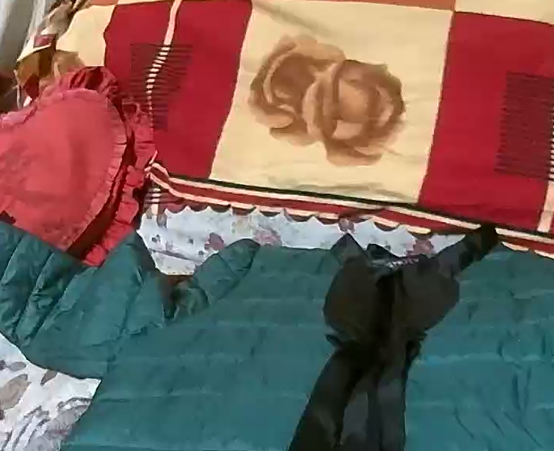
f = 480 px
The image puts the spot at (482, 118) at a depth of 51.4 cm.
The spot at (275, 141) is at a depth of 61.1 cm.
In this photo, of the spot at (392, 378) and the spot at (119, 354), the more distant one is the spot at (119, 354).
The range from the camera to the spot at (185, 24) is 67.5 cm.
